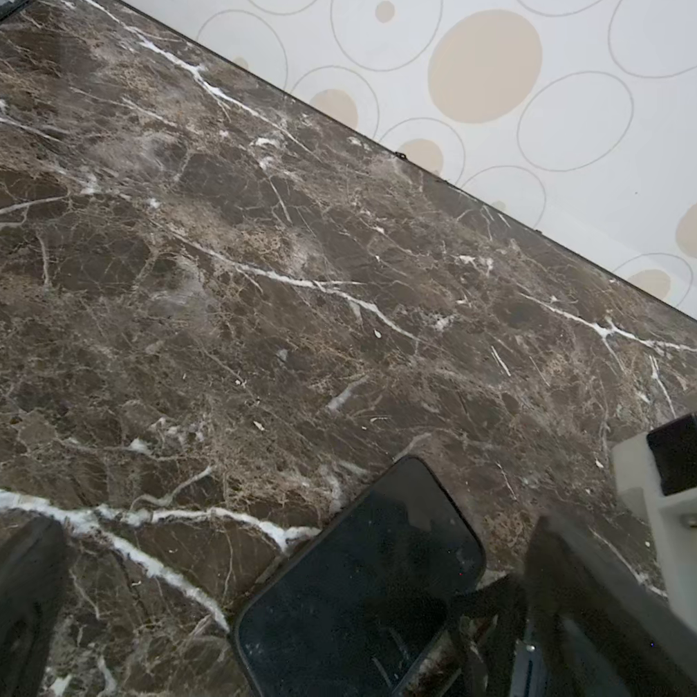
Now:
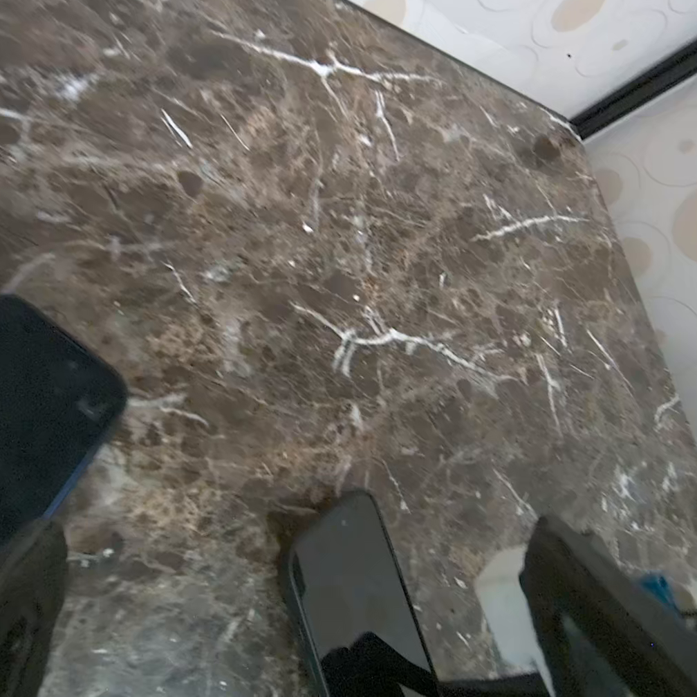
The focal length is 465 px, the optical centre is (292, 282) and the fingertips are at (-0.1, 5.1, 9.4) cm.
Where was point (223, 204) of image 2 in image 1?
[533, 425]
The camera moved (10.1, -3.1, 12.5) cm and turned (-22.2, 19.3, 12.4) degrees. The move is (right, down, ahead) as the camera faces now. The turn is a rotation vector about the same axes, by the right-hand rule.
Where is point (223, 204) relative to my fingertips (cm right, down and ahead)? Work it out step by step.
Match in image 1: (533, 425)
Lens distortion: small
With the camera's turn undone = (533, 425) rotated by (22.2, -19.3, -12.4) degrees = (358, 203)
Shift in x = 358 - 223 = 135 px
Pixels from centre = 358 - 292 = 66 px
Depth = (focal length × move right - pixels from centre × move ahead) / shift = (465 × 10.1 - 66 × 12.5) / 135 = (4696.5 - 825) / 135 = 3871.5 / 135 = 28.7 cm
Right of the camera ≈ -4.2 cm
Down from the camera ≈ -4.5 cm
Offset = (right, down, depth) - fingertips = (-4.2, -4.5, 28.7) - (-0.1, 5.1, 9.4) = (-4.1, -9.6, 19.3) cm
Is that point where the fingertips would close? no
